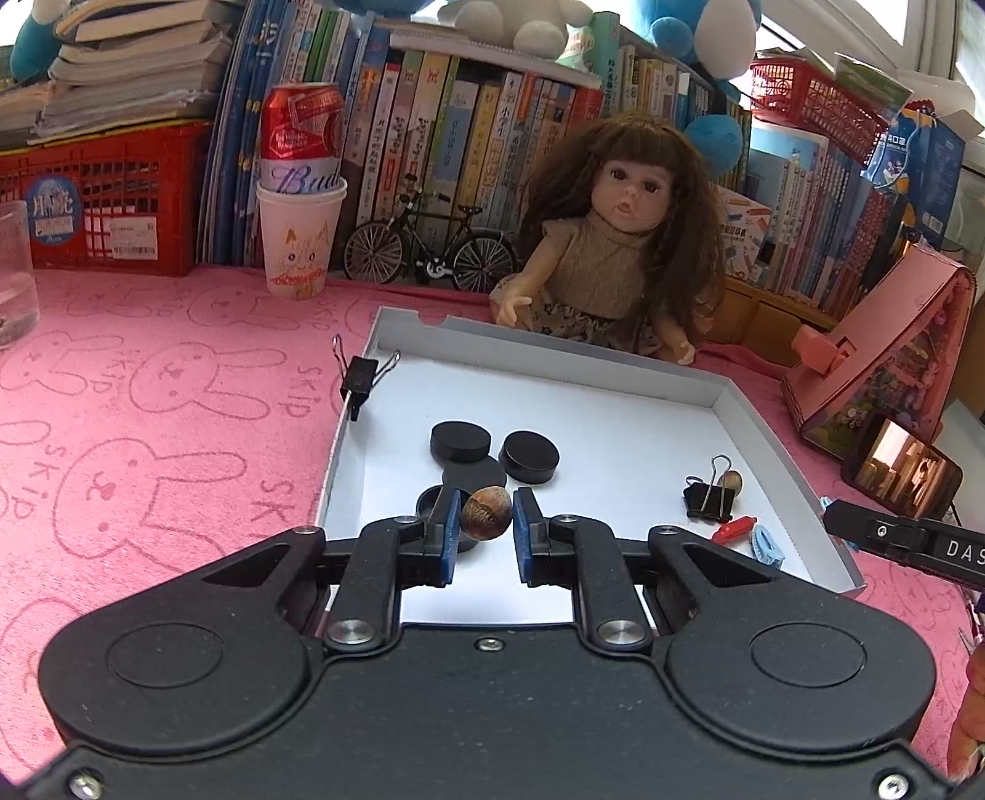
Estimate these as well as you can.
If the black cap near (528,456) were spun around to face directly away from the binder clip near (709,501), which side of the picture would it be facing, right or left?
Answer: Left
When adding a border on one side to centre the binder clip, which side is left without a border, left or right?
Answer: Left
